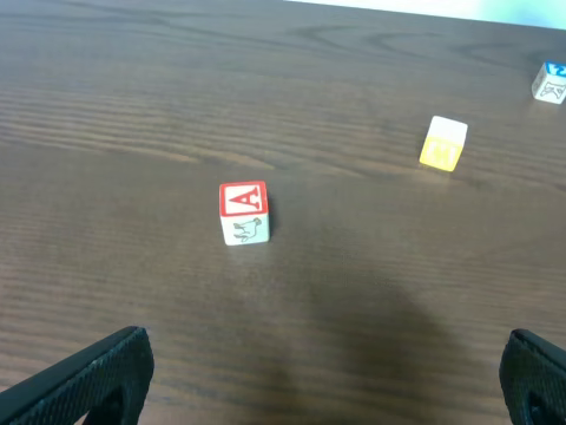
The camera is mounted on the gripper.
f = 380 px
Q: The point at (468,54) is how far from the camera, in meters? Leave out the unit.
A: 0.452
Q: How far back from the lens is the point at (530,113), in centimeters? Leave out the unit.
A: 37.3
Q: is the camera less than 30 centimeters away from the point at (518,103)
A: no
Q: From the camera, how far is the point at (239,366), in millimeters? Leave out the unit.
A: 212
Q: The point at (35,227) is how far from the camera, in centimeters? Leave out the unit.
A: 27.7
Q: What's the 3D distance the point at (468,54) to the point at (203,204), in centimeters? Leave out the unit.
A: 38.1
